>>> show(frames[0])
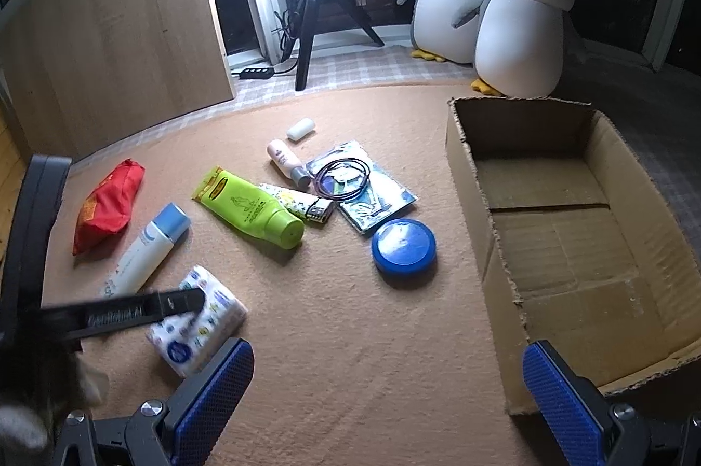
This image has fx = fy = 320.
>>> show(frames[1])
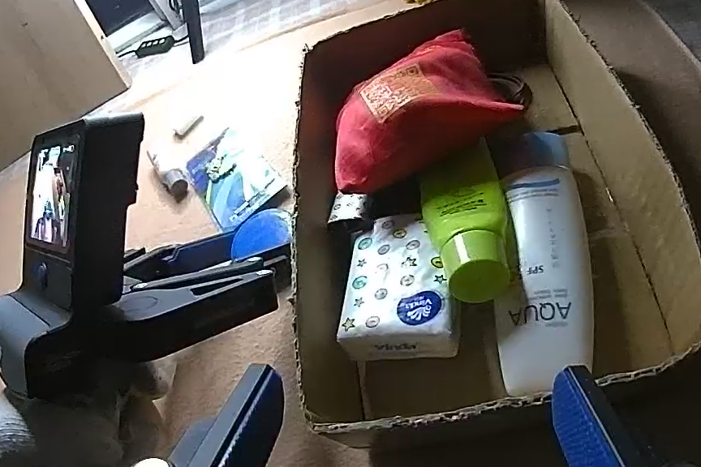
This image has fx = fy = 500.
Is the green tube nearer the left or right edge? Right
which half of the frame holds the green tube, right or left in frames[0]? Left
